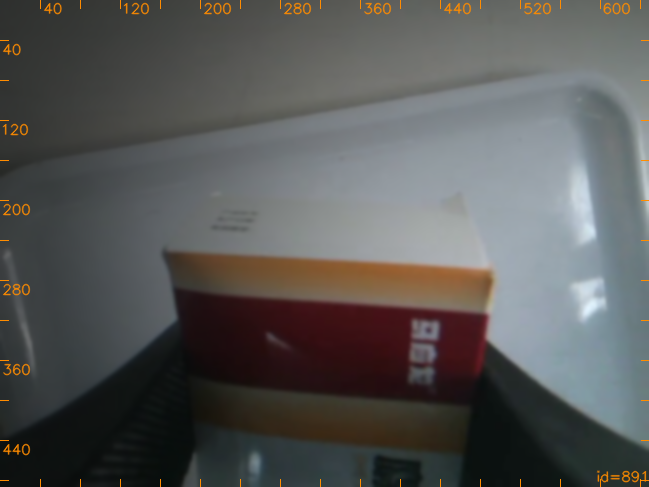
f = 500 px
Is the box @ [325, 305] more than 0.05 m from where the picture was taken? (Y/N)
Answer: Y
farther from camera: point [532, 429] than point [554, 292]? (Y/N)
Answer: N
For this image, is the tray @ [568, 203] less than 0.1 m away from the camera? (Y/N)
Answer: N
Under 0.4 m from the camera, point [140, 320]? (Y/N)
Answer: Y
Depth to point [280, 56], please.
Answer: It's 0.188 m away.
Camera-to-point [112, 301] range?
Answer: 0.183 m.
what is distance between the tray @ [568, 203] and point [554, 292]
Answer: 0.038 m
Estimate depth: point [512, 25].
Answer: I'd estimate 0.204 m.
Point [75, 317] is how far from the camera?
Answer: That's 0.181 m.
